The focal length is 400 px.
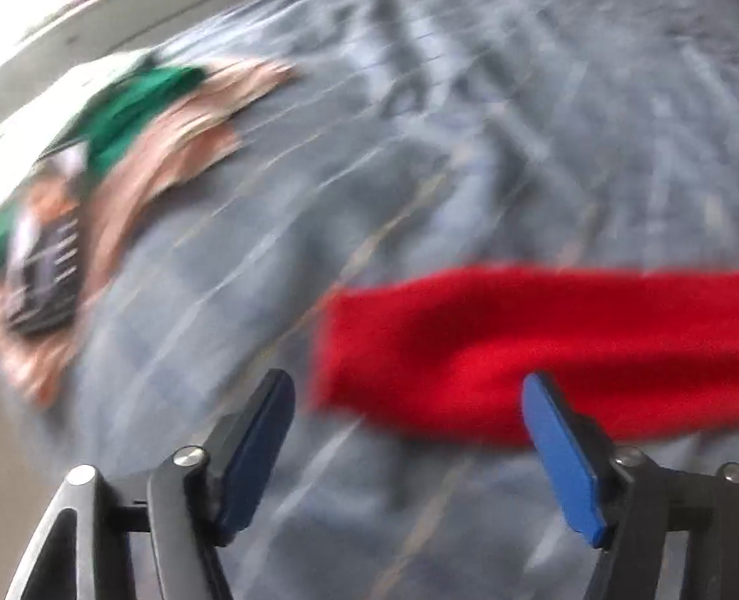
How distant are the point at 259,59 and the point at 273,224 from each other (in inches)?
10.32

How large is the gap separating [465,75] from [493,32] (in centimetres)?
16.3

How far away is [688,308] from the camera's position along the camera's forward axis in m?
0.166

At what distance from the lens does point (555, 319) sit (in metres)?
0.172

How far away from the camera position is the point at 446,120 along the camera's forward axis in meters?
0.264

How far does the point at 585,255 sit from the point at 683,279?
0.064 metres

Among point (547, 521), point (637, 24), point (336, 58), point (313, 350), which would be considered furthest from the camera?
point (637, 24)

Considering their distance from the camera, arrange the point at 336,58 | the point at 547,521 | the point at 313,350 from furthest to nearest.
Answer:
the point at 336,58 → the point at 313,350 → the point at 547,521

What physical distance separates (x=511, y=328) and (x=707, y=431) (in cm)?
11.5

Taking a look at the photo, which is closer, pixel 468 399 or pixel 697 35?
pixel 468 399

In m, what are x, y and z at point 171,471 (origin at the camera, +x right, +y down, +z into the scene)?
(-0.041, 0.035, 0.069)

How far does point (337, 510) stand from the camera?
0.447ft

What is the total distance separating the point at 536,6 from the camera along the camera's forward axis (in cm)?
45.9

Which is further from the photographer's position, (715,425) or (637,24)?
(637,24)

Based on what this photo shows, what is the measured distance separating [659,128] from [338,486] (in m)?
0.366

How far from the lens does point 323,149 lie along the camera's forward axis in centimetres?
24.9

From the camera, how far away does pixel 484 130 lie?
0.823 ft

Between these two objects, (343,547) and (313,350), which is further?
(313,350)

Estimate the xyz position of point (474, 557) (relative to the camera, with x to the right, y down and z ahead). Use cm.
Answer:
(3.6, 9.7, 12.3)

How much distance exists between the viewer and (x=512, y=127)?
25.7 cm

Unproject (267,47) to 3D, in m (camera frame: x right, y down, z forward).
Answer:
(-0.121, -0.278, 0.370)

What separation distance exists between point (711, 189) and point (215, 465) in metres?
0.347

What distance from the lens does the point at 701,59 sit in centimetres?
39.2
